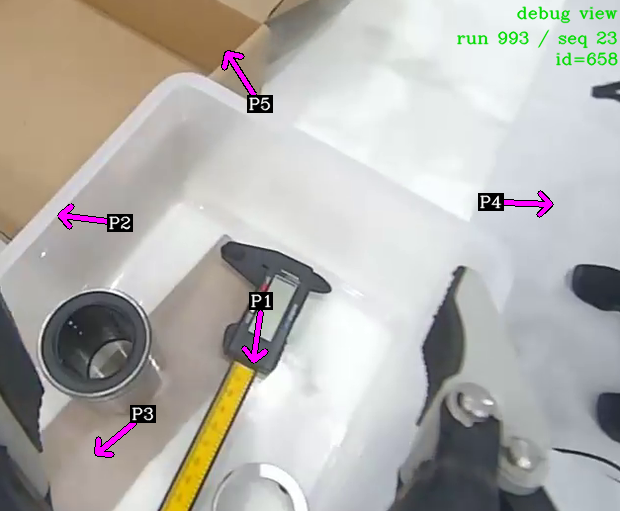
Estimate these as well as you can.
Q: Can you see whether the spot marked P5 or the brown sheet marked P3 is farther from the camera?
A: the spot marked P5
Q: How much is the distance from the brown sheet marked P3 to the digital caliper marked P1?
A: 4.0 inches
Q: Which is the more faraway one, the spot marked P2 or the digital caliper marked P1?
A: the digital caliper marked P1
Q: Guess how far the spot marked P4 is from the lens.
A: 54.4 inches
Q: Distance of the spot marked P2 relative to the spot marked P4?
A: 55.4 inches
